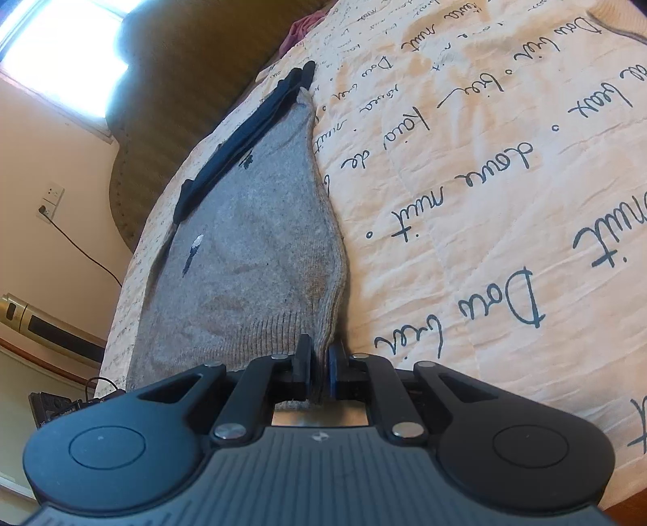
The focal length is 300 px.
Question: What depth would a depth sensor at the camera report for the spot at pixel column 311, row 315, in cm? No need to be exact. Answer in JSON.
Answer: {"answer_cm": 16}

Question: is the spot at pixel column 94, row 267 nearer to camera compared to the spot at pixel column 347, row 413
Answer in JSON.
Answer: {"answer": false}

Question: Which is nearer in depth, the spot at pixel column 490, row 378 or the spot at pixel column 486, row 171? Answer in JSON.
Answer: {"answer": "spot at pixel column 490, row 378"}

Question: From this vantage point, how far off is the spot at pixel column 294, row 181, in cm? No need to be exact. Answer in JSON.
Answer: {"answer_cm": 26}

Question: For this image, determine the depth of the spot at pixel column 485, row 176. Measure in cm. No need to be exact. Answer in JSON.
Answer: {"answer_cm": 13}

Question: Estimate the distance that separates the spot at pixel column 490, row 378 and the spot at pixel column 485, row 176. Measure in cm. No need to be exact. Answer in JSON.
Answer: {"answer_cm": 10}

